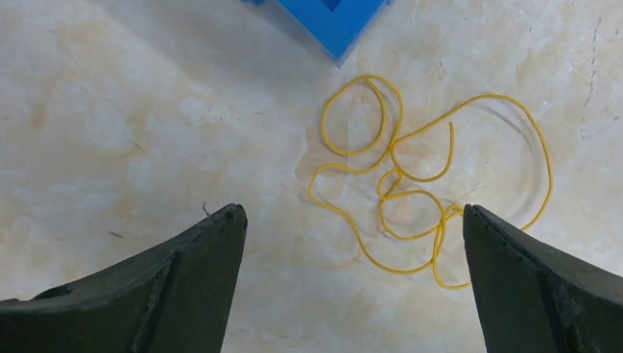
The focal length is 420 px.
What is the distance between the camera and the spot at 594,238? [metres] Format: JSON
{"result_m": 0.231}
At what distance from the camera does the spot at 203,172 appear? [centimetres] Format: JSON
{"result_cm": 25.1}
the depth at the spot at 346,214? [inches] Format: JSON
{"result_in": 9.6}
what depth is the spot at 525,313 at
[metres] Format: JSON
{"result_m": 0.091}
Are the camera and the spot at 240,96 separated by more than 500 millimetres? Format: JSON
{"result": false}
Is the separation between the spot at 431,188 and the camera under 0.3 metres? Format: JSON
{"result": true}
